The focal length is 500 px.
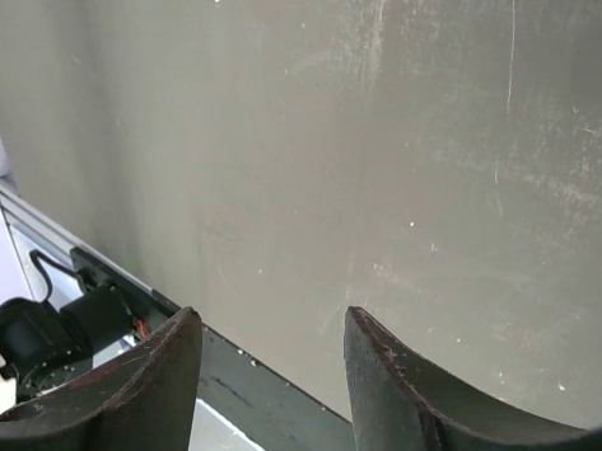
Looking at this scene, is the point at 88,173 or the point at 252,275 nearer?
the point at 252,275

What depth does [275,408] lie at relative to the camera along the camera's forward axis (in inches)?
17.32

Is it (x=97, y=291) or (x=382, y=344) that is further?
(x=97, y=291)

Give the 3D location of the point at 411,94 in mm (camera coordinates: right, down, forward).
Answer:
(52, -61, 239)

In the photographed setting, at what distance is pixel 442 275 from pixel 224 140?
6.56 inches

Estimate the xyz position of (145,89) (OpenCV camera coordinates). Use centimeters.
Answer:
(-11.6, -10.1, 37.1)

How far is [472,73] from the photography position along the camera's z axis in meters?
0.216

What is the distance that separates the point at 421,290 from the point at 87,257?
425 mm

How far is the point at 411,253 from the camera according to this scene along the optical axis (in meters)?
0.277

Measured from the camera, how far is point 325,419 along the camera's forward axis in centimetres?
39.9

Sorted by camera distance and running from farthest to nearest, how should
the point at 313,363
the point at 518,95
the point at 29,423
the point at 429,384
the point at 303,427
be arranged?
the point at 303,427
the point at 313,363
the point at 518,95
the point at 429,384
the point at 29,423

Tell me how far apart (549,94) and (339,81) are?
3.99 inches

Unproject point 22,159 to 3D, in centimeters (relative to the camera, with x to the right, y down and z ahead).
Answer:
(-33.3, -7.9, 58.5)

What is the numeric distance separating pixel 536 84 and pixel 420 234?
0.094 metres

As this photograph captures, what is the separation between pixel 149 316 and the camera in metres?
0.520

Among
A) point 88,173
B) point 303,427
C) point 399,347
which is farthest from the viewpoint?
point 88,173

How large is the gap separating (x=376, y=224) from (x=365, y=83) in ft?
0.257

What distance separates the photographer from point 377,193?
27.5 cm

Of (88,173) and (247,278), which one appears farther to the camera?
(88,173)

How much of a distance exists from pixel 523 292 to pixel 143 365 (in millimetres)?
203

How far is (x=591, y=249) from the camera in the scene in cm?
21.5

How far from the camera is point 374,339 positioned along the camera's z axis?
113 millimetres

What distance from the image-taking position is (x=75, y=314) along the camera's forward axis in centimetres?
50.1
